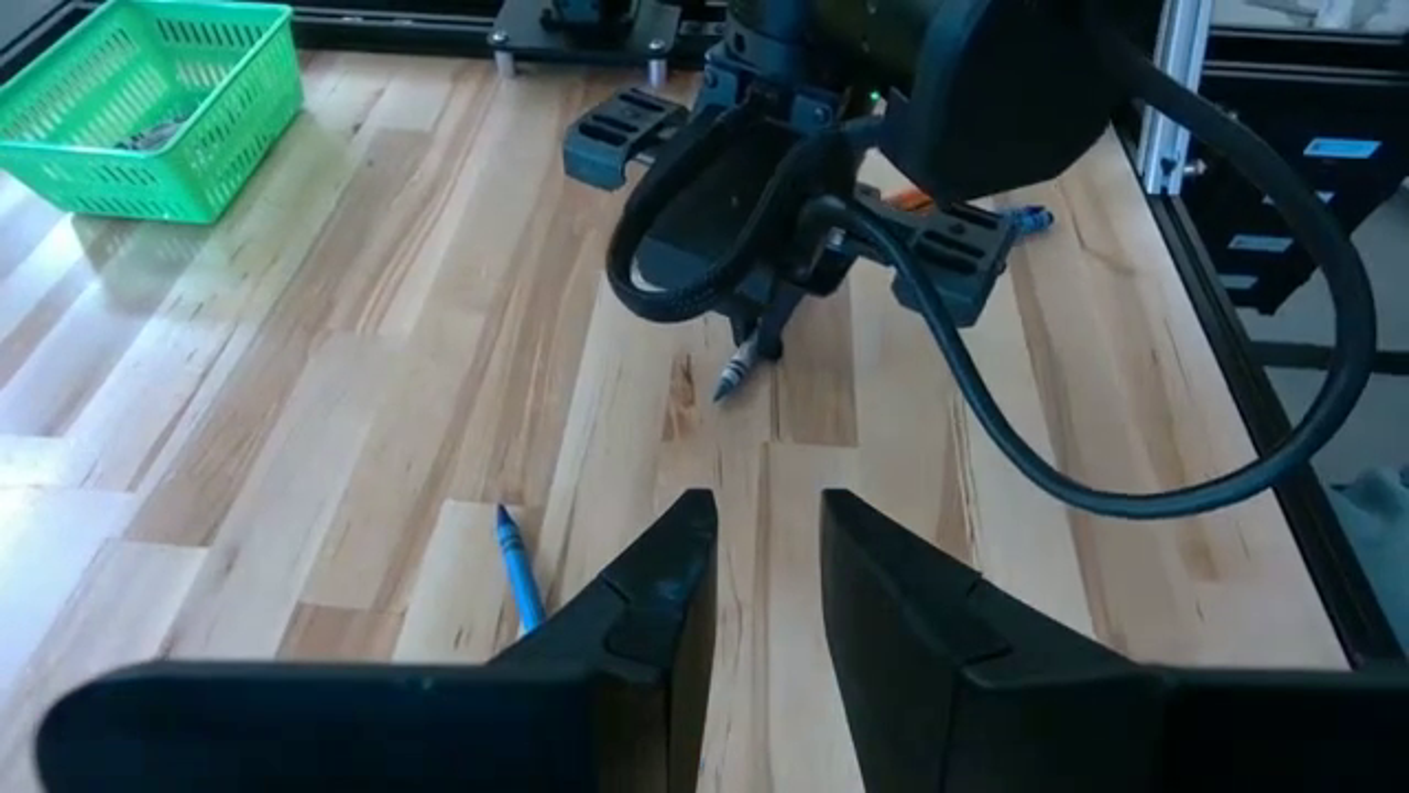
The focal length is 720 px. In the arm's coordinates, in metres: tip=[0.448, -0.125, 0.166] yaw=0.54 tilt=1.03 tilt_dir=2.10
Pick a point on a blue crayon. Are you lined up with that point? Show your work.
Blue crayon: pixel (511, 542)
Spot straight below the gripper: (732, 777)
Gap right in the image ≈ -0.087 m
Gap up in the image ≈ 0.082 m
Image right, in the arm's axes = (cos(yaw), sin(yaw)) = (cos(0.54), sin(0.54)) = (0.858, 0.514)
Image up, in the arm's axes = (-sin(yaw), cos(yaw)) = (-0.514, 0.858)
Move = gap right × image right + gap up × image up = -0.087 × (0.858, 0.514) + 0.082 × (-0.514, 0.858) = (-0.117, 0.026) m
Goal = tip + move = (0.448, -0.125) + (-0.117, 0.026) = (0.331, -0.099) m
Length of the move = √((-0.117)² + 0.026²) = 0.120 m
Lined up (within 0.02 m)? 0.120 ≥ 0.02, so no
